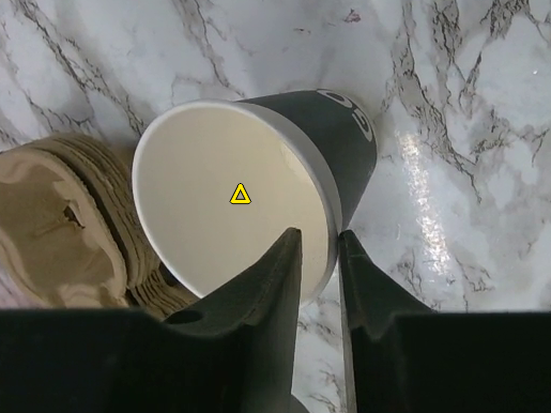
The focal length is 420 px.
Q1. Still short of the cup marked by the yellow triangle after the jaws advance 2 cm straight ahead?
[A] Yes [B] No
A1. [A]

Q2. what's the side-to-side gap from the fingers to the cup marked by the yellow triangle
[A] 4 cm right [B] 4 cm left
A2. [B]

